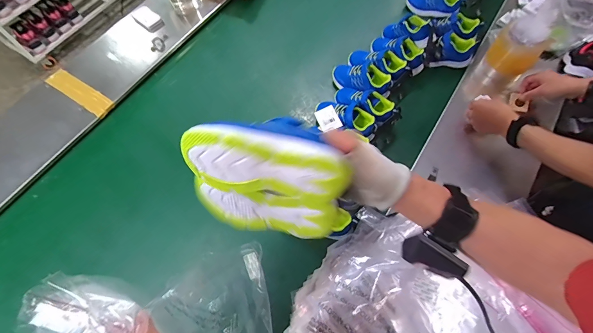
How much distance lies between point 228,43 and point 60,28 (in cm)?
143.7

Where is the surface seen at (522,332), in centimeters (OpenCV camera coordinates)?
(30.9, 22.8, 44.1)

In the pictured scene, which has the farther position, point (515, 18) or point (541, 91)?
point (515, 18)

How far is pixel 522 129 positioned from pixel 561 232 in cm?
35.5

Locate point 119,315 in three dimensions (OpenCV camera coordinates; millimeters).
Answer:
(-171, 143, 299)

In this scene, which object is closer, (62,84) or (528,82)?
(528,82)

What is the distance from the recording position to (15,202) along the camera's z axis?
2.479ft

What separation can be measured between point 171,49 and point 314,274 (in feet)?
2.69

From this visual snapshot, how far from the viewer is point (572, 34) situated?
853 millimetres

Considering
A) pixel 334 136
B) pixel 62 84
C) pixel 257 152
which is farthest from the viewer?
pixel 62 84

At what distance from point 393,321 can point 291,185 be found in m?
0.35

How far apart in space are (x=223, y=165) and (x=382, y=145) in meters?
0.57

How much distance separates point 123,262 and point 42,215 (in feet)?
0.82

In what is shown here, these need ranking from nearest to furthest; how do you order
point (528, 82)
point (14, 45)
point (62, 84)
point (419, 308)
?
point (419, 308) < point (528, 82) < point (62, 84) < point (14, 45)

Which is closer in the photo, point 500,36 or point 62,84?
point 500,36

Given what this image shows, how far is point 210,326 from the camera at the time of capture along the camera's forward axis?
489 mm

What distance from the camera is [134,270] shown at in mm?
686

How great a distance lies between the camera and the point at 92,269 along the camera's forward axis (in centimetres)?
67.9

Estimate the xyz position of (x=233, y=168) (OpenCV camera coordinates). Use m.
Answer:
(-0.061, 0.001, 0.300)

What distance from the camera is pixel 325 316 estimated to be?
1.587 feet

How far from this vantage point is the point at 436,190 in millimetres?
363

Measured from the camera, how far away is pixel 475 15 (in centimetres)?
96.0

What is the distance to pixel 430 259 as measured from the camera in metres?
0.36
